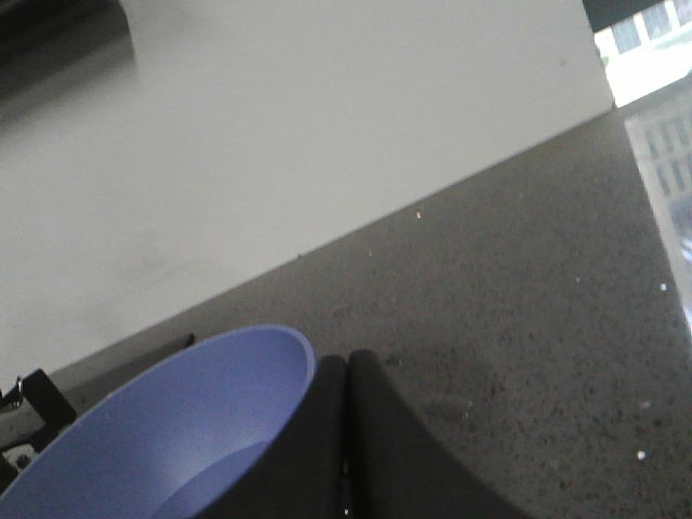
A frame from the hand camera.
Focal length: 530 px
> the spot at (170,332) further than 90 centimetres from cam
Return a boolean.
False
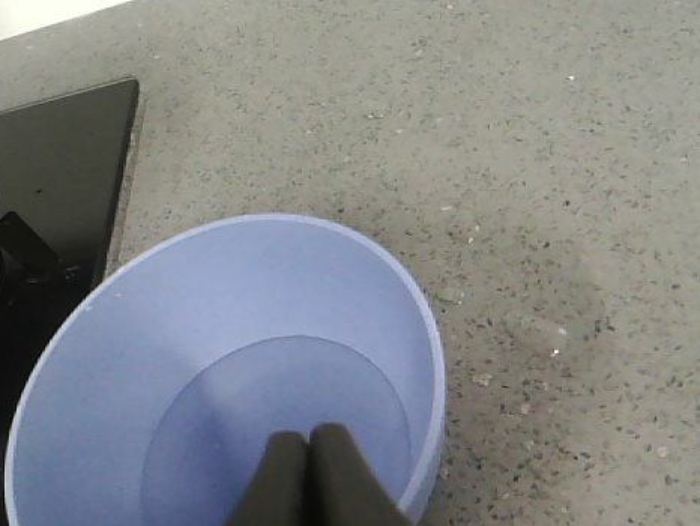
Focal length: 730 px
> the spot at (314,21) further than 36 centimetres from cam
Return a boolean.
True
